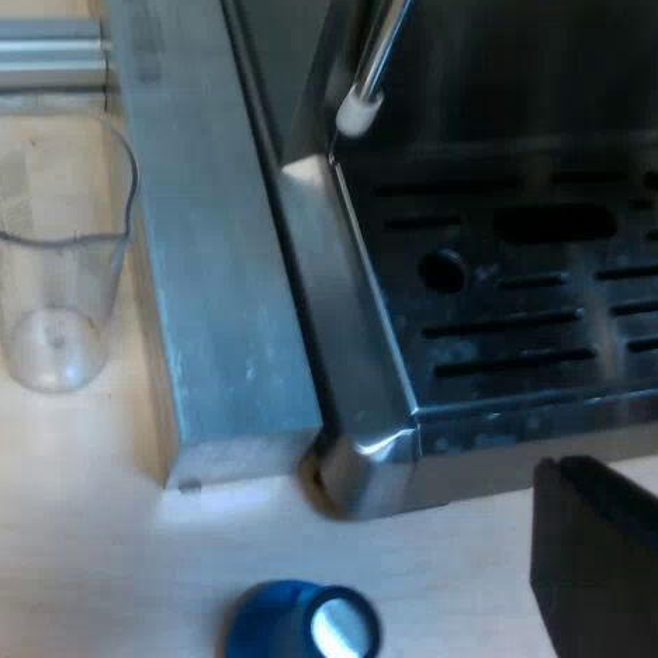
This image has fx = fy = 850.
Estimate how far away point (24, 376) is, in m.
0.322
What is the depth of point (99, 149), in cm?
27.4
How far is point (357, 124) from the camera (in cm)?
30.8
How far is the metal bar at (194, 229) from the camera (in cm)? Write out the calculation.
Real size ≈ 4.9 cm
Edge pixels: (146, 236), (273, 220)
Apparent size = √((273 - 146)² + (236 - 220)²) = 128 px
Depth = focal length × real size / apparent size = 850 × 4.9 / 128 = 32.5 cm
